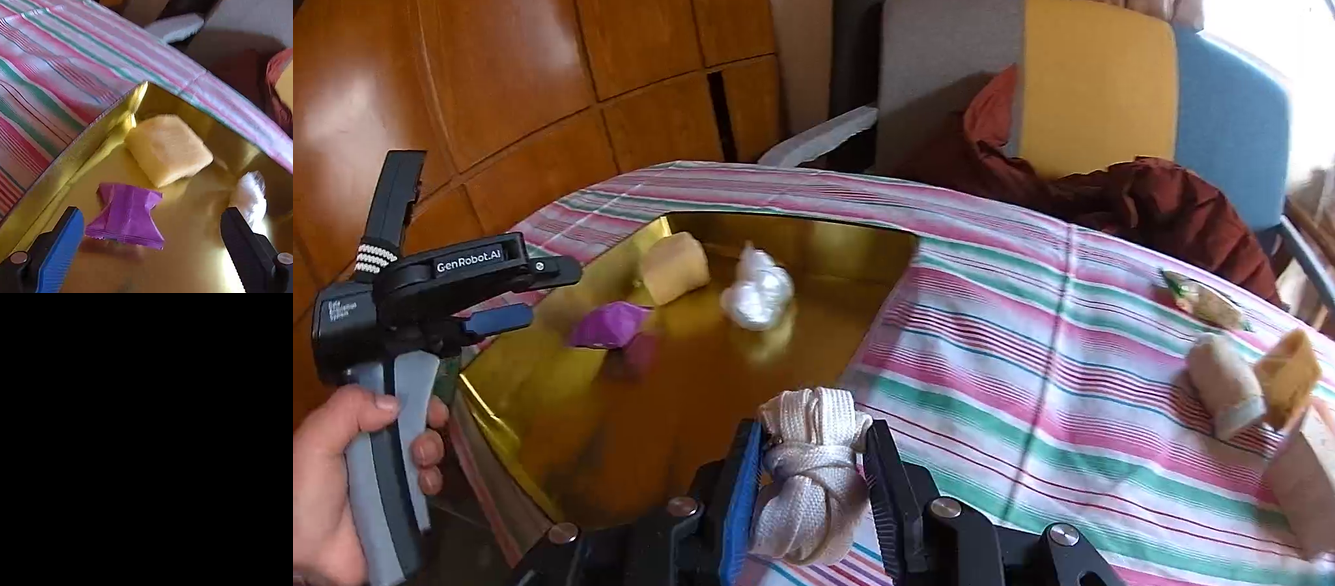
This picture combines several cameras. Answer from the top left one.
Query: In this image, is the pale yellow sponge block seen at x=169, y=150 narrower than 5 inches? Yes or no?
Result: Yes
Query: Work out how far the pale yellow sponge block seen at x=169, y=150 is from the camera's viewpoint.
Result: 8.5 inches
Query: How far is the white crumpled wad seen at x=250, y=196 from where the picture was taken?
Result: 8.8 inches
